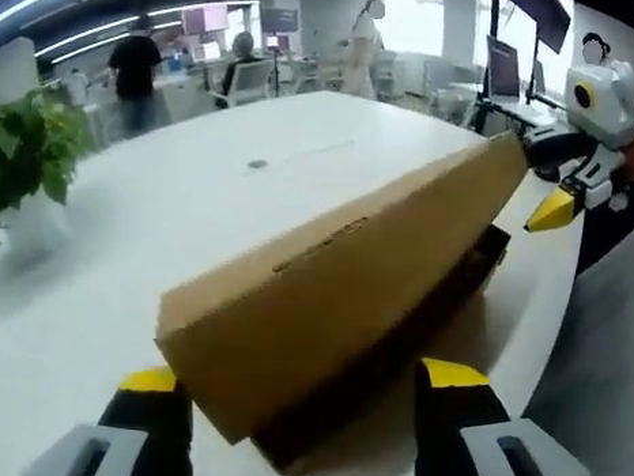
What distance is there between the flat shoe box at 335,309 and the round white table at 63,282 (meters)? Format: JSON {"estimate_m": 0.457}
Pick the farther one: the flat shoe box at 335,309 or the round white table at 63,282. Format: JSON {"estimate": "round white table"}
For this image, determine the depth of pixel 94,80. (in meters) Format: JSON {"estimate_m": 3.580}
Is the camera closer to pixel 472,173 than to pixel 404,33? Format: JSON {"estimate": true}
Depth reading at pixel 475,414 (meters)? Format: JSON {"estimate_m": 0.068}
Find the depth of pixel 470,340. (in meters) Format: JSON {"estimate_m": 0.260}
Say how far pixel 404,33 is from pixel 472,173. (in meters) Format: JSON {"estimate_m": 5.749}
Find the distance between pixel 136,211 and the camera. (in meters) Format: JSON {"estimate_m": 0.460}
